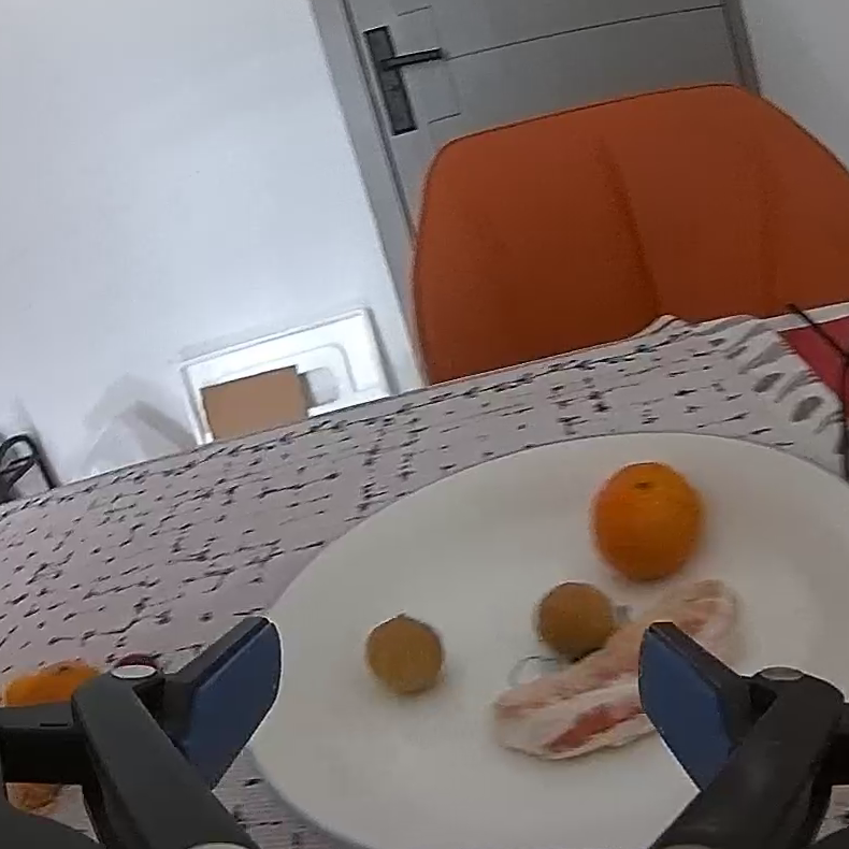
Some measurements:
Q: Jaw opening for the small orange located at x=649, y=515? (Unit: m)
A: It measures about 0.040 m.
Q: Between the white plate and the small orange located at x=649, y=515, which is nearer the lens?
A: It looks like the white plate is nearer.
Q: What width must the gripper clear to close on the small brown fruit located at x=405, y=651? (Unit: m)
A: Looks like 0.027 m.
